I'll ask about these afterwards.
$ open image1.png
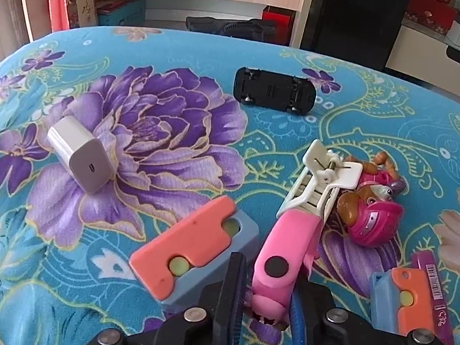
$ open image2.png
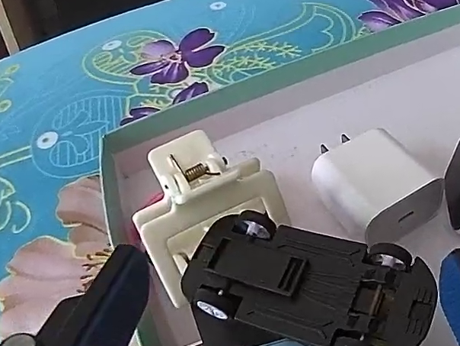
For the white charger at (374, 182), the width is 5.2 cm.
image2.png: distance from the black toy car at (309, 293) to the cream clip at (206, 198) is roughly 4.7 cm
